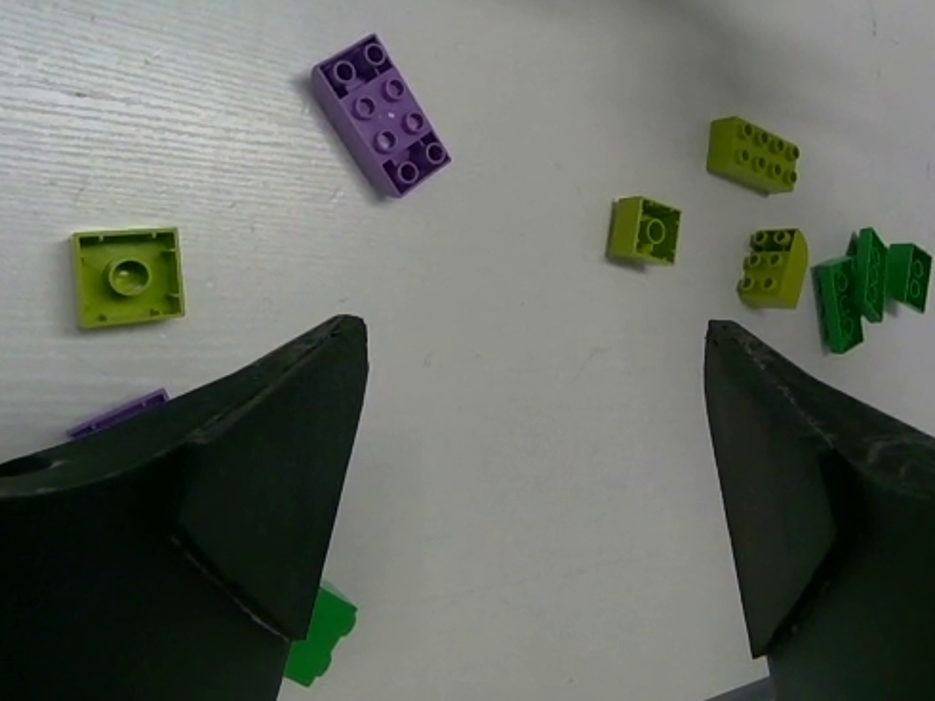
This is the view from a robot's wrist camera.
Input: Suppose a straight sweep across the picture passes the larger yellow-green brick at <749, 157> and then the purple lego at <376, 115>. Does it end on the left or right side?
Output: left
Input: If I exchange the positions of the purple lego at <376, 115> and the larger yellow-green brick at <749, 157>, which way does the larger yellow-green brick at <749, 157> travel in this photo, left or right?
Output: left
